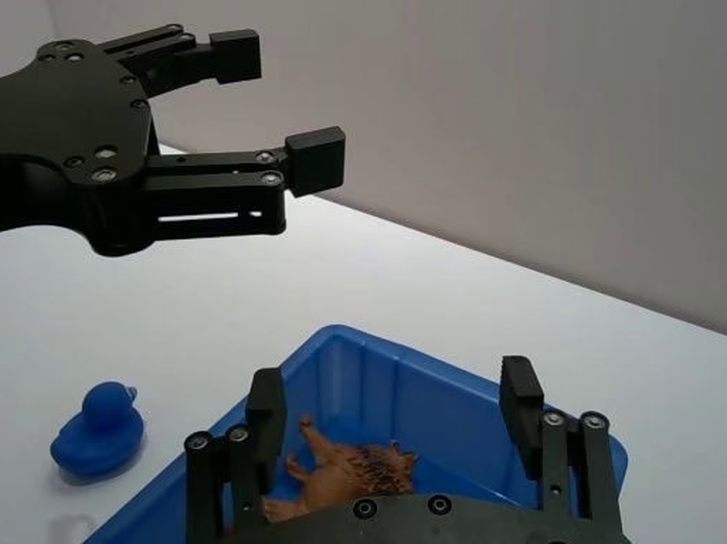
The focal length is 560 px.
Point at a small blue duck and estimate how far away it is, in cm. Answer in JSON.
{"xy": [97, 429], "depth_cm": 32.5}
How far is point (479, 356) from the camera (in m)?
0.427
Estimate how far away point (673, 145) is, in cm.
42.8
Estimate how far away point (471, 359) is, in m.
0.424
